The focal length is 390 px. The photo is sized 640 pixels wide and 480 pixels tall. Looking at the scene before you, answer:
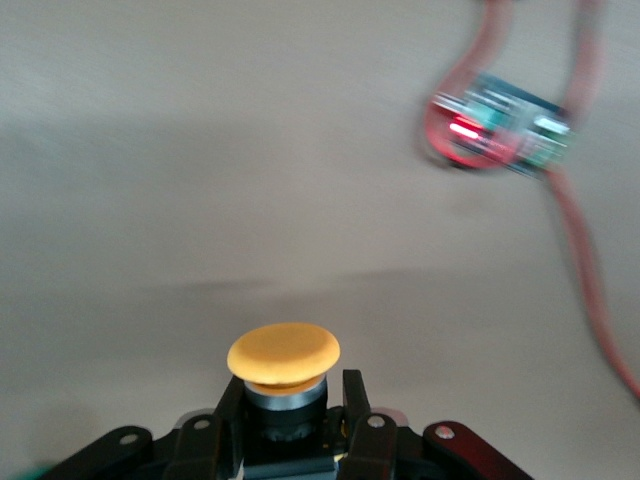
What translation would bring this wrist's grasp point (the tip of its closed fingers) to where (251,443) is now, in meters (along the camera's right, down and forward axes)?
(-0.013, 0.003, -0.038)

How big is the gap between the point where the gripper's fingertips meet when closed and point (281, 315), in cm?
5.8

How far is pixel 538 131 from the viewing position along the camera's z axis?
18.8cm

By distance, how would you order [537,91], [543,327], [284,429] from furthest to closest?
[543,327], [537,91], [284,429]

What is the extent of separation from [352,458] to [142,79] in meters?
0.175

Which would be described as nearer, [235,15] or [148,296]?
[235,15]

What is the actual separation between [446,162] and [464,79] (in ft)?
0.131

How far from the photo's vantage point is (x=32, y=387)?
217mm

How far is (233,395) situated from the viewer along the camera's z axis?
13.7 cm

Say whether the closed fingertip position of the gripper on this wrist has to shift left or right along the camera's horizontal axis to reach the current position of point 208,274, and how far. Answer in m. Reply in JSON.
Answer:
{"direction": "left", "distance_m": 0.050}

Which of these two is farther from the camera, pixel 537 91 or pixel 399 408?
pixel 399 408

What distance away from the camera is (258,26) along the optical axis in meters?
0.172

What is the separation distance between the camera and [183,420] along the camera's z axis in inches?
9.07

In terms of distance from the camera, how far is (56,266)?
197 millimetres

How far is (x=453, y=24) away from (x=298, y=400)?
175mm

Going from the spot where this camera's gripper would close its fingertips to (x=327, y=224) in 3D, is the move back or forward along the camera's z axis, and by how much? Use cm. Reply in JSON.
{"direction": "forward", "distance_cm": 3.8}

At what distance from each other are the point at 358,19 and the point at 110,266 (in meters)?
0.171

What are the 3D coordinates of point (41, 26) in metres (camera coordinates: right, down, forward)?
(-0.121, -0.094, 0.165)

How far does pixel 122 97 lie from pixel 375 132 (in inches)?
4.69

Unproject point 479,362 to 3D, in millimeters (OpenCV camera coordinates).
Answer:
(95, 72, 235)

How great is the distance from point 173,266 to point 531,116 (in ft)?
0.634

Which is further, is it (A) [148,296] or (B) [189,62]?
(A) [148,296]

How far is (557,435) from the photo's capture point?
0.257 m

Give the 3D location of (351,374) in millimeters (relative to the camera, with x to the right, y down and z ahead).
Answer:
(11, 52, 153)

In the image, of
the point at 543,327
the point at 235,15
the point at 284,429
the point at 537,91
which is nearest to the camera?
the point at 284,429

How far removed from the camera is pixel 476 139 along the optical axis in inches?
7.43

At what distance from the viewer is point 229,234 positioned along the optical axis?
200mm
